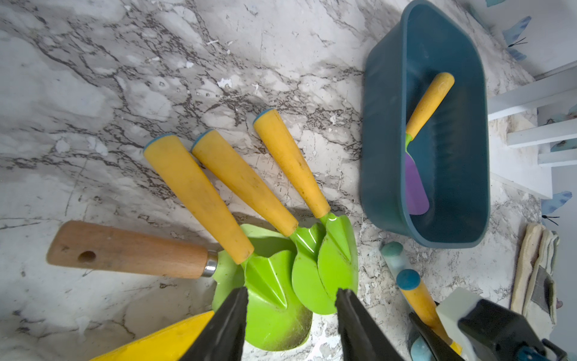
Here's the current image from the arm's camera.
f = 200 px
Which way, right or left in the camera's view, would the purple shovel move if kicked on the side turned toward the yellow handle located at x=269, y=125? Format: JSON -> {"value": "right"}
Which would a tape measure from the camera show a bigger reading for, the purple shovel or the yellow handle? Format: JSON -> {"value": "the purple shovel"}
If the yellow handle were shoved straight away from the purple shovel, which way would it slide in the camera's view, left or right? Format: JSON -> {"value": "left"}
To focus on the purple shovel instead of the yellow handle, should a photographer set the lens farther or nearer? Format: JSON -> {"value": "farther"}
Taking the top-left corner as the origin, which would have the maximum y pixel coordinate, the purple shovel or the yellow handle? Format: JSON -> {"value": "the purple shovel"}
